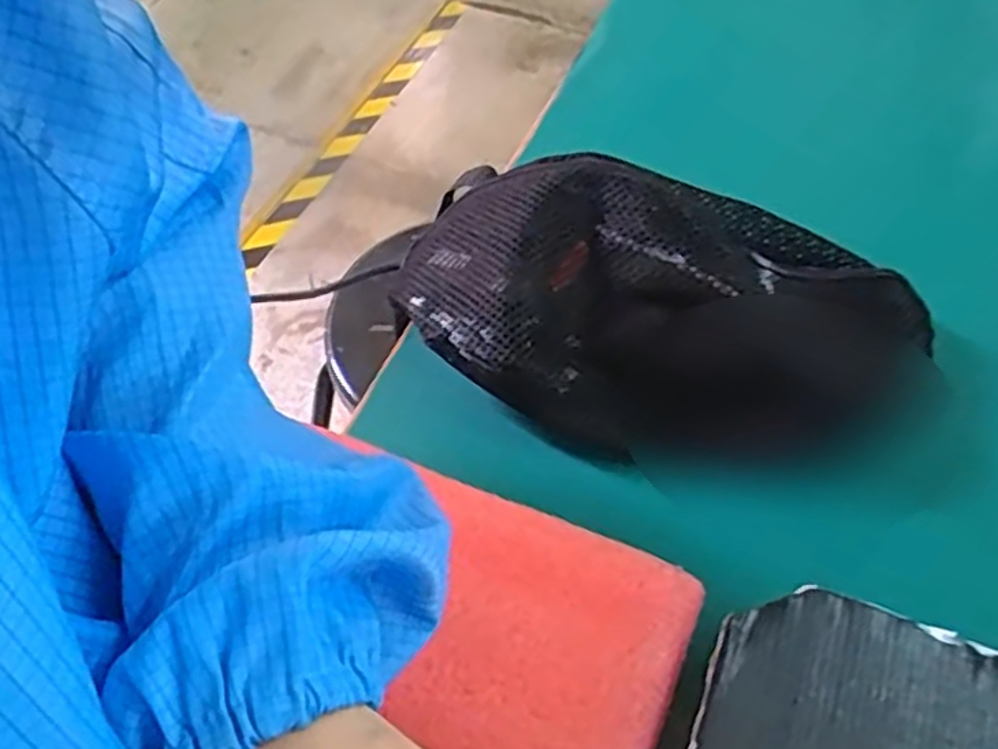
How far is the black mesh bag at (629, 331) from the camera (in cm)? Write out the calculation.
Edges: (410, 249), (899, 417)
Actual span: about 25.6 cm
Apparent span = sqrt((899 - 410)^2 + (417 - 249)^2) = 517 px
Focal length: about 870 px
Distance from the camera = focal length * actual span / apparent span = 870 * 25.6 / 517 = 43.1 cm
